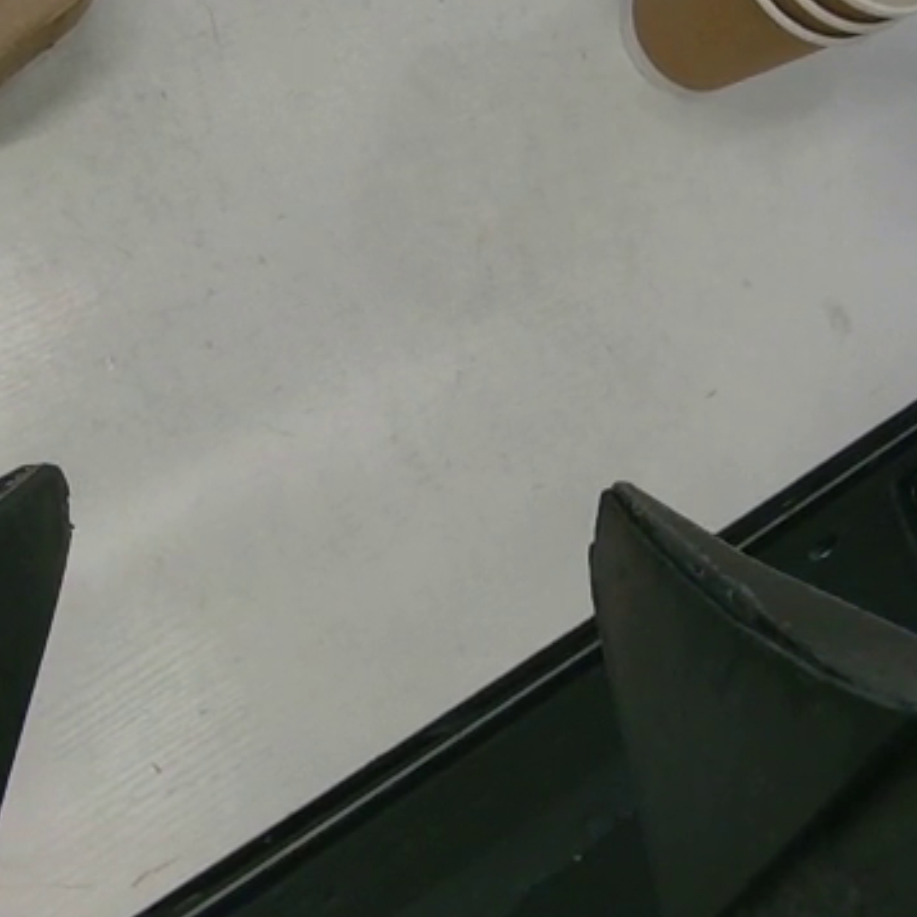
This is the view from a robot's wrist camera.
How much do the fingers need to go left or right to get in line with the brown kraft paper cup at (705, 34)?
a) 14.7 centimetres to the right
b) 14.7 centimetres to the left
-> a) 14.7 centimetres to the right
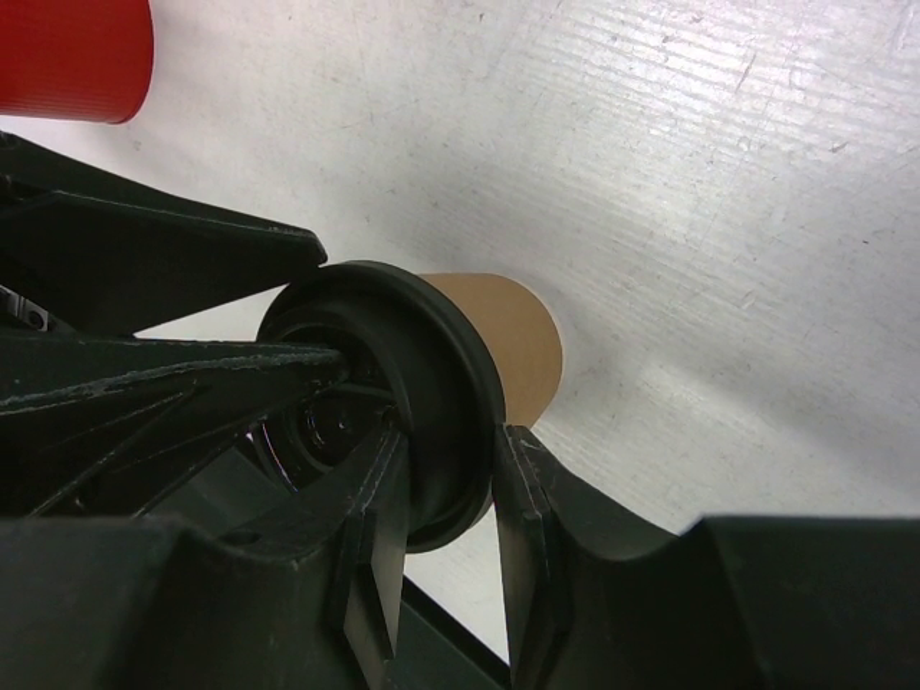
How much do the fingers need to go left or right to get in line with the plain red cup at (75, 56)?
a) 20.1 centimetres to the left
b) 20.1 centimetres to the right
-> a) 20.1 centimetres to the left
